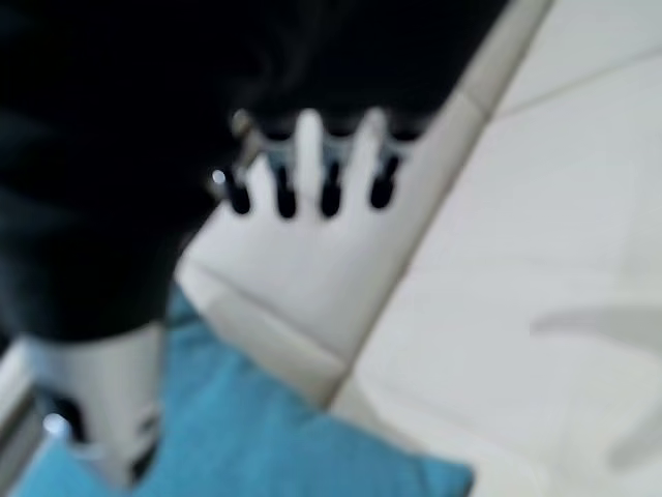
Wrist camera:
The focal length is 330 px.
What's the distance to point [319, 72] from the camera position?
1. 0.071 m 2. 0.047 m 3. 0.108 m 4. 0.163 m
1
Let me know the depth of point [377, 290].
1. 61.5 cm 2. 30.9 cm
1
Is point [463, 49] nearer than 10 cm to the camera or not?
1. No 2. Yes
2
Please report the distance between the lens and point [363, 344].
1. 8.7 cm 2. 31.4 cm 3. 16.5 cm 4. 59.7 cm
4
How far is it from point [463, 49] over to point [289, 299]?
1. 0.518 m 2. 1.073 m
1
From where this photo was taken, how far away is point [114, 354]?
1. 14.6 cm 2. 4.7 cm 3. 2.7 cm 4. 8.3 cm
4
